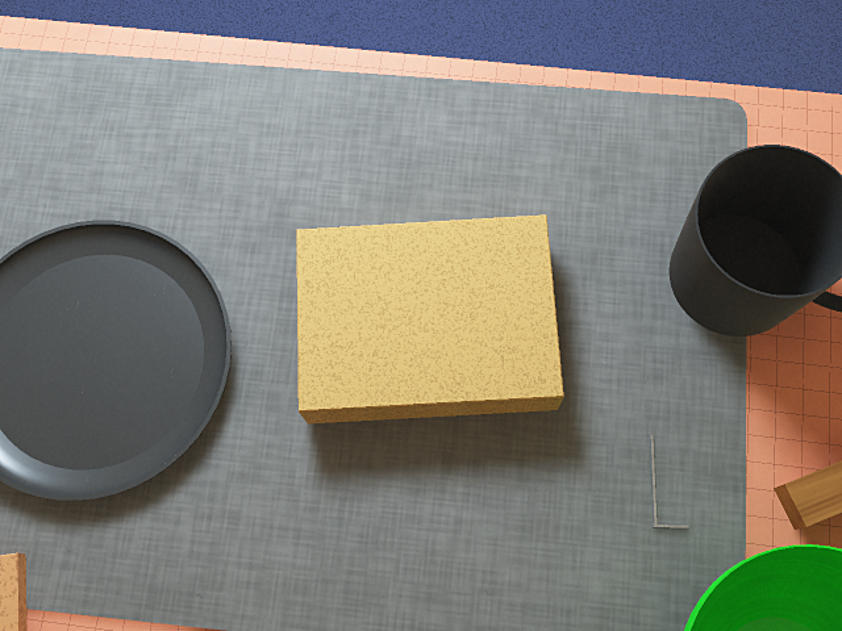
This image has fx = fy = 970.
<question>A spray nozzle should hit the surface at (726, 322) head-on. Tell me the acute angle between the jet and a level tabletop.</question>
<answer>3 deg</answer>
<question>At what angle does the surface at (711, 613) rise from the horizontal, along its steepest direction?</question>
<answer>56 deg</answer>
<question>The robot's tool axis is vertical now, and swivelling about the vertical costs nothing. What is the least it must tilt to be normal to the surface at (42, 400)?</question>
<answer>0 deg</answer>
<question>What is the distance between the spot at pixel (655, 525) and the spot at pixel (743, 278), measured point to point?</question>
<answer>17 cm</answer>
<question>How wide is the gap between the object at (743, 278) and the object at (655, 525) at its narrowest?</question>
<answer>8 cm</answer>
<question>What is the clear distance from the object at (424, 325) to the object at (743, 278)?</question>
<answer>8 cm</answer>
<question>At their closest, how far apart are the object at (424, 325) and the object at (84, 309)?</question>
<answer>5 cm</answer>
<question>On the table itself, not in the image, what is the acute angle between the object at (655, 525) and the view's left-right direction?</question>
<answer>88 deg</answer>
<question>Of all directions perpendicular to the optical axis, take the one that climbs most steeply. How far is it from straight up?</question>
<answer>73 deg</answer>
